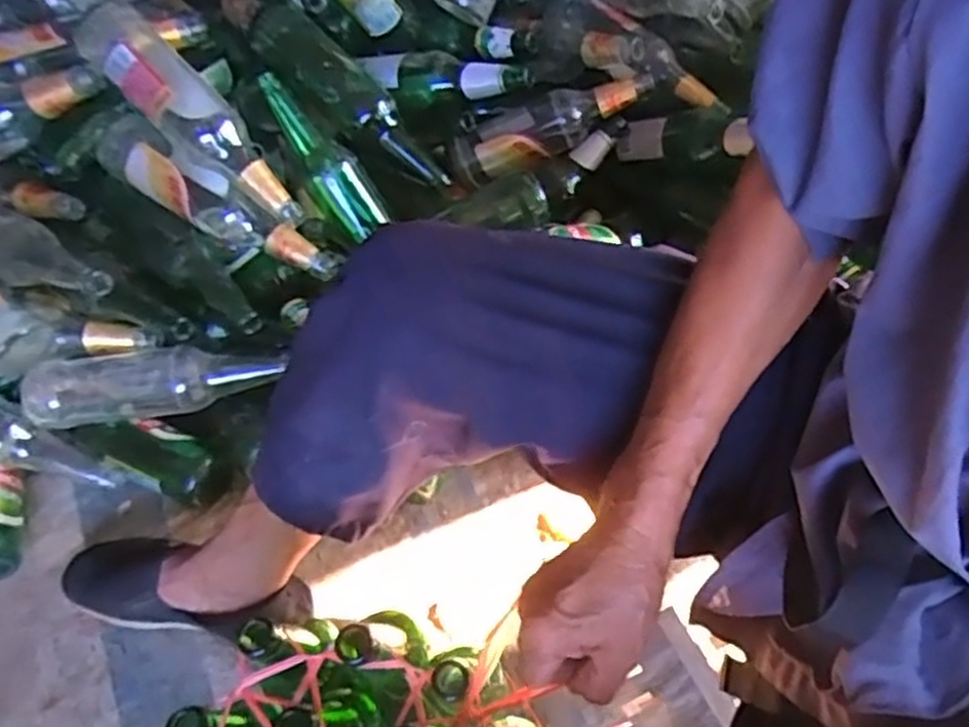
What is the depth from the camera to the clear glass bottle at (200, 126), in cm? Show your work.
Opposite edges: (91, 12), (294, 223)
True size across the view ≈ 30.4 cm
Size in the image = √((294 - 91)² + (223 - 12)²) = 293 px
Focal length ≈ 730 px
Depth = focal length × true size / size in the image = 730 × 30.4 / 293 = 75.7 cm
